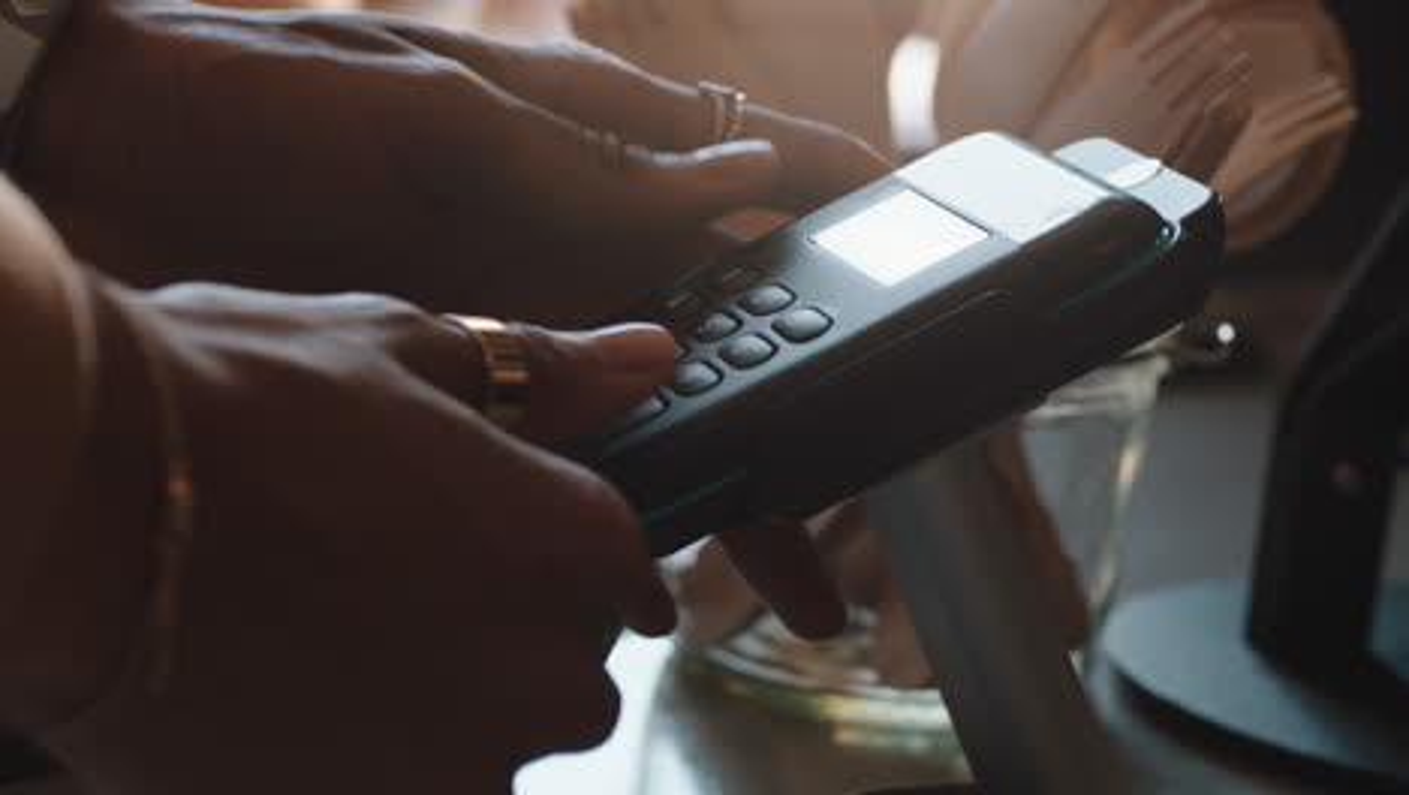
Operator: which is deeper the gold ring at (498,368) or the glass jar
Tell me briefly.
Robot: The glass jar is further.
Operator: Need to know how long the gold ring at (498,368) is before moving on. I need it in centimetres. Roughly is fine. Tell me briefly.
Robot: I'd say 2 centimetres.
Operator: What's the depth to the card payment terminal? I need it in centimetres. Roughly is fine. Tell me briefly.
Robot: 53 centimetres or so.
